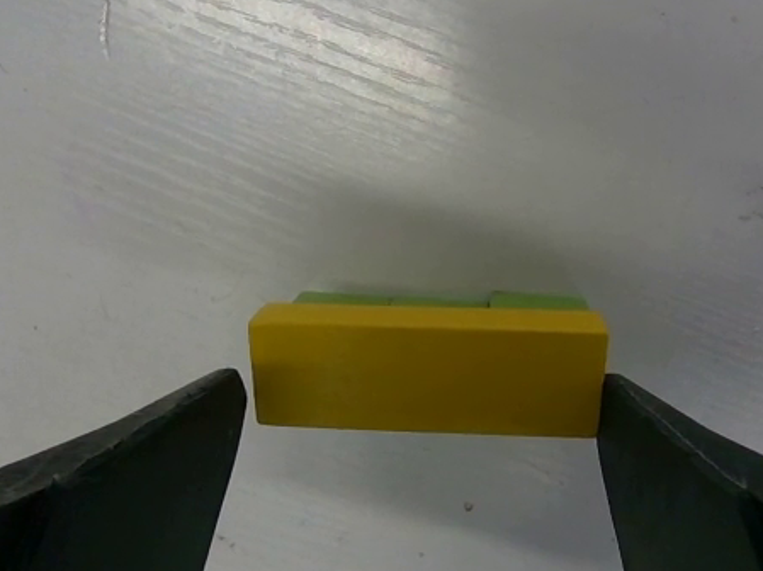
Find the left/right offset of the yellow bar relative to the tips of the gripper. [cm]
Approximately 0.3 cm right.
